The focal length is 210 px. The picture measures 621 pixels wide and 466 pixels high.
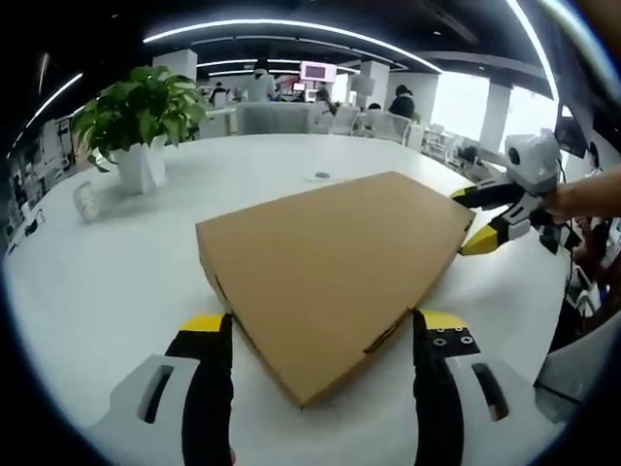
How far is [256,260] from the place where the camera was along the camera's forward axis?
0.124 m

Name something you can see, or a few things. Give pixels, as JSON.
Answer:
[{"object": "round white worktop", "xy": [107, 281]}, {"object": "white pot", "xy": [142, 169]}]

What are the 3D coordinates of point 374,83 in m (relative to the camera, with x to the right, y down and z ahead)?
(1.044, -2.674, 3.146)

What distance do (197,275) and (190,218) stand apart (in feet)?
0.450

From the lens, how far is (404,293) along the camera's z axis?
0.377 ft

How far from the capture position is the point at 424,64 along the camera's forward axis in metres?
3.754

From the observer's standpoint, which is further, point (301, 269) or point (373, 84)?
point (373, 84)

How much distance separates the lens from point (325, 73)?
2.744 m

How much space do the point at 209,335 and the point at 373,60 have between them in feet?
22.907

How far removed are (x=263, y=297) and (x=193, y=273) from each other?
0.559 feet

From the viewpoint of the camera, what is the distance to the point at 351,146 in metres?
0.837

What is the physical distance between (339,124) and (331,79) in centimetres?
108.7

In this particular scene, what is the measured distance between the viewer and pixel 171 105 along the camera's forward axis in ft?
1.107

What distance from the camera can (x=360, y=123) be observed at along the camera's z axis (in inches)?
116.48

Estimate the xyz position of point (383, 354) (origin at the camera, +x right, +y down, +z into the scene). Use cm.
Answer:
(6.2, 12.3, 16.1)

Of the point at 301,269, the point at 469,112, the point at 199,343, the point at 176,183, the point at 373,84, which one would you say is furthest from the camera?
the point at 469,112

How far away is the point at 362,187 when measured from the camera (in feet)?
0.763

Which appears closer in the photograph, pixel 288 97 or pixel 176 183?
pixel 176 183
